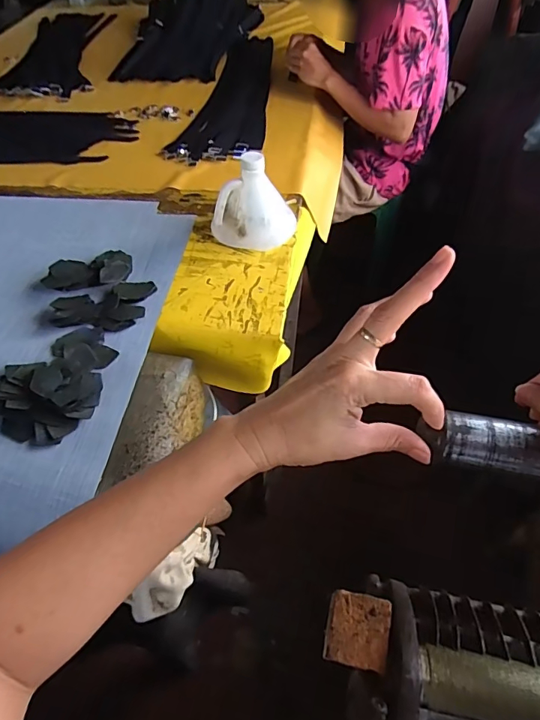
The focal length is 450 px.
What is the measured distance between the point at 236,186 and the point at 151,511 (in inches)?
25.73

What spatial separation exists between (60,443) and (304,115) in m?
1.040

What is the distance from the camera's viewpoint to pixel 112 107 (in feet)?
4.245

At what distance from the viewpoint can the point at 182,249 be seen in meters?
0.833

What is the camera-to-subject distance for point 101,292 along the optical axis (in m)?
0.734

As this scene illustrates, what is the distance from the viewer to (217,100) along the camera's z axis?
127.0cm

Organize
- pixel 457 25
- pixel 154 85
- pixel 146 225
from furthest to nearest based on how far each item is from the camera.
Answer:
pixel 457 25, pixel 154 85, pixel 146 225

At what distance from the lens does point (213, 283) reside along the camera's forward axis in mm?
765

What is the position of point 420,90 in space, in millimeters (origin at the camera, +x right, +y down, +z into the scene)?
(379, -680, 1139)

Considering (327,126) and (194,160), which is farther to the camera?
(327,126)

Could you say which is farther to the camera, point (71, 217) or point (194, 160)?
point (194, 160)

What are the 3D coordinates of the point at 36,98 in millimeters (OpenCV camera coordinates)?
(-682, -763, 1320)

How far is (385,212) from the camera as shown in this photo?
5.005ft

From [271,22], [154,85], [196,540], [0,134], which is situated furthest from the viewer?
[271,22]

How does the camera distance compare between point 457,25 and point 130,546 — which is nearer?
point 130,546

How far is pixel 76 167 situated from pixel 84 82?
0.548 metres

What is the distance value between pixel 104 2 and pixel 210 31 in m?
0.822

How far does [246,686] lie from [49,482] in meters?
0.880

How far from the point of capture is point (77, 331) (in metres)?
0.673

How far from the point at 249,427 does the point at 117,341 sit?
43.5 cm

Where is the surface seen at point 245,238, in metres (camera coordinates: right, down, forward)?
(-0.044, -0.218, 0.813)

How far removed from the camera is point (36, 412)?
57.2 cm

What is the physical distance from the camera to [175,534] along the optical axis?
289 mm
